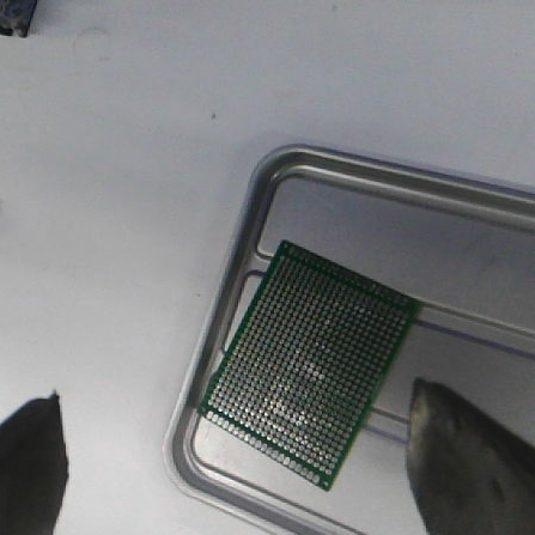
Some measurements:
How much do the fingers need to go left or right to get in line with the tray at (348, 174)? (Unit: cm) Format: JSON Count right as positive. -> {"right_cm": 4.5}
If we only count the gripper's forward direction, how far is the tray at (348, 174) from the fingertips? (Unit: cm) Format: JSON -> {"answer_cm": 12.5}
